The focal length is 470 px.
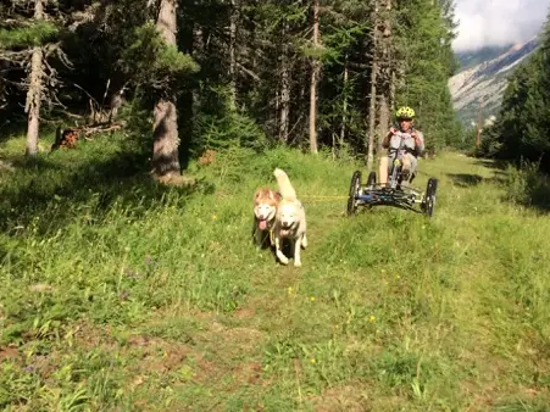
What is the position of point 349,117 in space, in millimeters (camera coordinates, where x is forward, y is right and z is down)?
(30674, 4880, -5789)

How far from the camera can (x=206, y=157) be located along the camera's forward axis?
13.8 meters

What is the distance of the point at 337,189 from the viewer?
13639 millimetres

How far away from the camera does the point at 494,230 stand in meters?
8.24

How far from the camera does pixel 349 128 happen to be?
98.4ft

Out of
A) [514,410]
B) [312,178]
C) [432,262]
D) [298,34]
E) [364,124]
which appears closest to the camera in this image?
[514,410]

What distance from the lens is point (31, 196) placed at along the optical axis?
8.70m

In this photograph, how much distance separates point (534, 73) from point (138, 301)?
5747cm

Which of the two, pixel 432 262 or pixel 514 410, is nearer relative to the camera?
pixel 514 410

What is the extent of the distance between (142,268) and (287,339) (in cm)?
238

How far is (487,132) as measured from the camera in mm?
70253

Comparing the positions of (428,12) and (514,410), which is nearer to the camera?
(514,410)

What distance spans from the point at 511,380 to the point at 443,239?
2996mm

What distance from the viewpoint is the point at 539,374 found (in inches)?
185

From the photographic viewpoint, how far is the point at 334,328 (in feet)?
17.8

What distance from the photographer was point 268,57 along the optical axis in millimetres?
26715

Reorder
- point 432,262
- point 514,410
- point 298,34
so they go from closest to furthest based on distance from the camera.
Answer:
point 514,410
point 432,262
point 298,34

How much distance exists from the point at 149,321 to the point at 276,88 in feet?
78.5

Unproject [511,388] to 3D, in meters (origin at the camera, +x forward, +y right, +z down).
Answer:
(4.61, 2.34, 1.80)

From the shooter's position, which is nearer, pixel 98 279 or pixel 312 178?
pixel 98 279

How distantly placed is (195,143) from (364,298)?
31.3ft

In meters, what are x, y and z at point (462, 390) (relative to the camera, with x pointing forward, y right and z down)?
(4.50, 1.81, 1.78)

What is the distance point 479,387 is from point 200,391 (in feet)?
8.95
